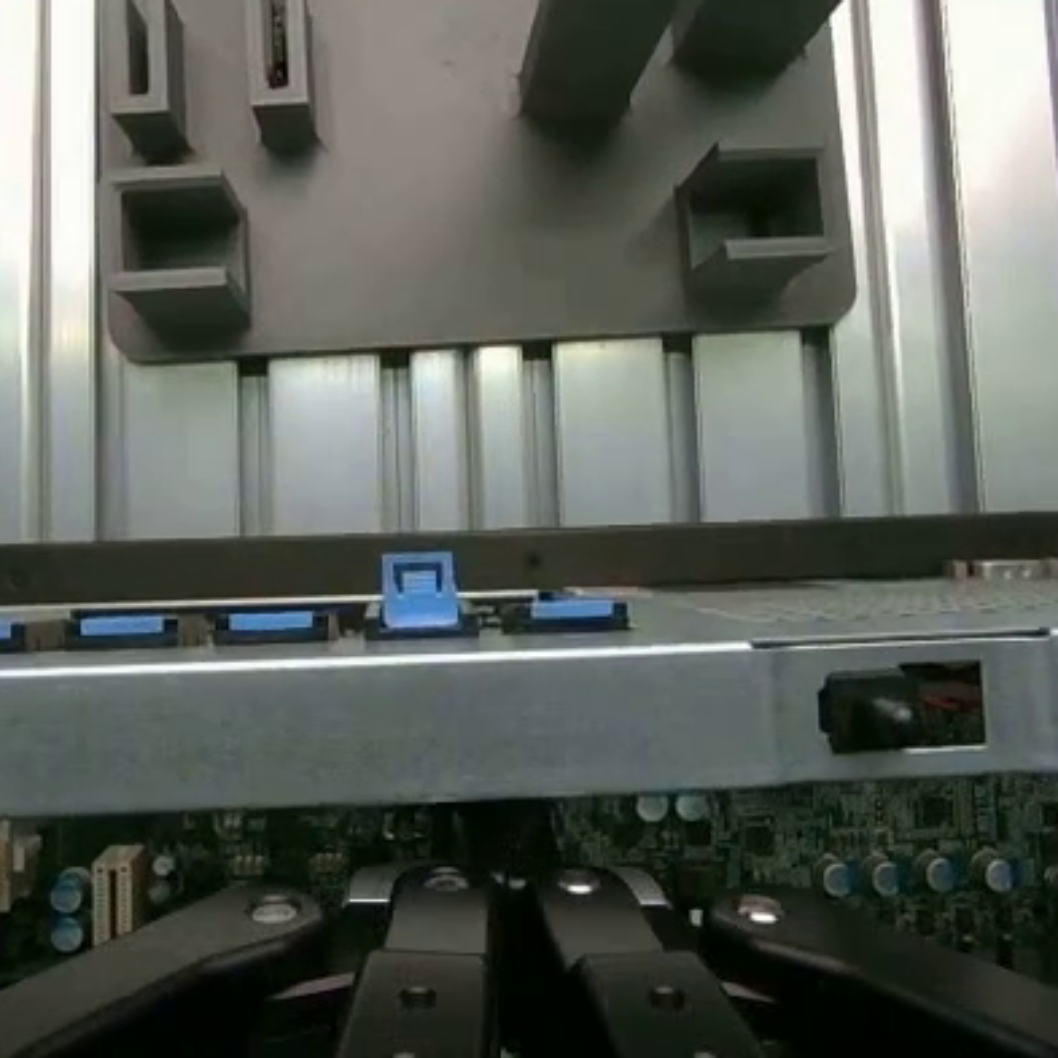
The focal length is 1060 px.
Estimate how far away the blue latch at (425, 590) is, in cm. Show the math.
Real size ≈ 1.1 cm
Opposite edges: (384, 593), (457, 589)
Size in the image = √((457 - 384)² + (593 - 589)²) = 73 px
Distance from the camera = focal length × real size / size in the image = 1060 × 1.1 / 73 = 16.0 cm
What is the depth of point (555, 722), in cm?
12.3
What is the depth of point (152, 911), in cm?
26.0
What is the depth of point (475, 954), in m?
0.090
